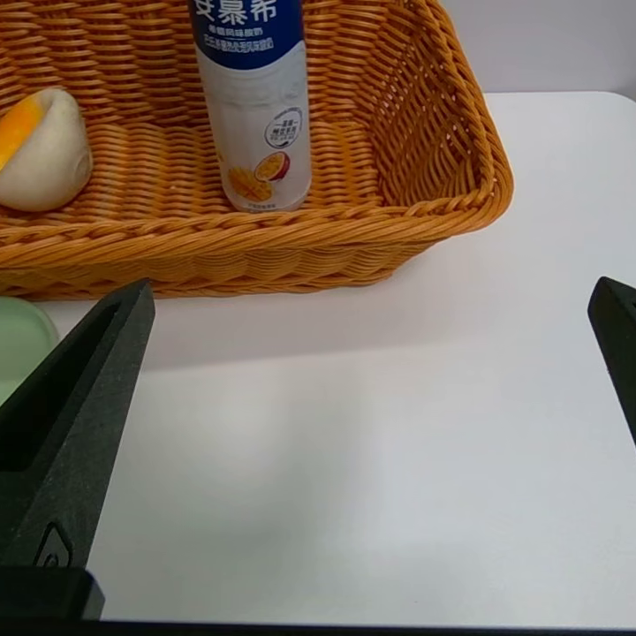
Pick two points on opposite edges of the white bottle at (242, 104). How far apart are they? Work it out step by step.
Actual size: about 4.8 cm
Edge pixels: (207, 108), (308, 99)
Size in the image = sqrt((308 - 207)^2 + (108 - 99)^2) = 101 px
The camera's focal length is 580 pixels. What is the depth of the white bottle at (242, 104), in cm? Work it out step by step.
Depth = focal length * actual size / size in the image = 580 * 4.8 / 101 = 27.6 cm
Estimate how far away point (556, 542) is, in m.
0.27
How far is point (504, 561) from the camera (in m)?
0.26
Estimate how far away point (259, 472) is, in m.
0.27
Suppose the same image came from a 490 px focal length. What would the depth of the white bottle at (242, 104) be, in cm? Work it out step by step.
Depth = focal length * actual size / size in the image = 490 * 4.8 / 101 = 23.3 cm
